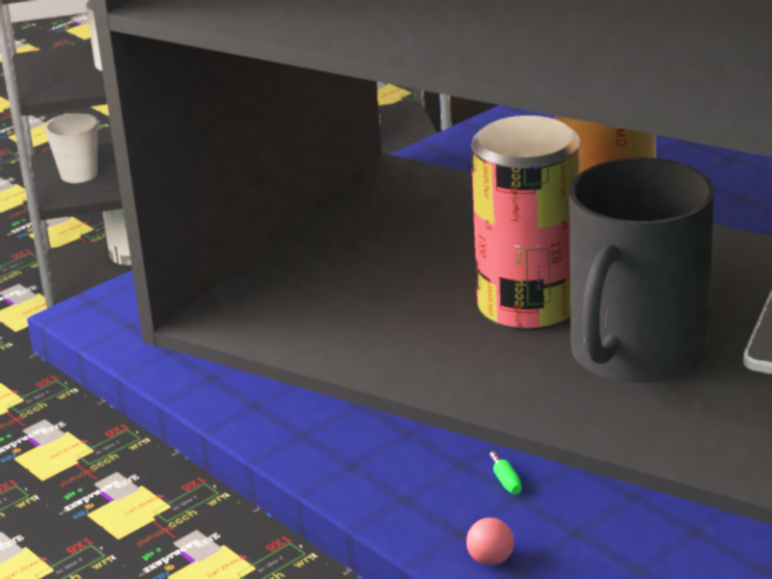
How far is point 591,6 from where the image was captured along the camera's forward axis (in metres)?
1.03

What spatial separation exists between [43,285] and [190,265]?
1.34 m

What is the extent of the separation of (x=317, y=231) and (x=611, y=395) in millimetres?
288

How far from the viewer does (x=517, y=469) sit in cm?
104.7

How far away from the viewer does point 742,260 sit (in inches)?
47.87

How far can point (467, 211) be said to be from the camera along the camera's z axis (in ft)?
4.26

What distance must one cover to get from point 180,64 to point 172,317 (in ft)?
0.55

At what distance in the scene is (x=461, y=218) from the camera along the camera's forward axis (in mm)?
1289

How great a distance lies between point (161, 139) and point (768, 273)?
40.3 cm

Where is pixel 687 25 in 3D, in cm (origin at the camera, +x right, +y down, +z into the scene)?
(16.5, -14.5, 100.3)

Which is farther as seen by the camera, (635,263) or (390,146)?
(390,146)

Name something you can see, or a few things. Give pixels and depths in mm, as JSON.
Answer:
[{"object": "ball", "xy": [490, 541], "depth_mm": 960}, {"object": "plug", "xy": [506, 474], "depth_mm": 1029}]

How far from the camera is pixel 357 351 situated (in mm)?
1147

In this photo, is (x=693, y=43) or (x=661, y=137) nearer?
(x=693, y=43)

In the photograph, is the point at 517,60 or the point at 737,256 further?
the point at 737,256

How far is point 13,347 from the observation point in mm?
2470

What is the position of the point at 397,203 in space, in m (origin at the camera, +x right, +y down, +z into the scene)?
(0.008, -0.062, 1.315)

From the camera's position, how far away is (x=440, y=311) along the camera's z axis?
3.880ft
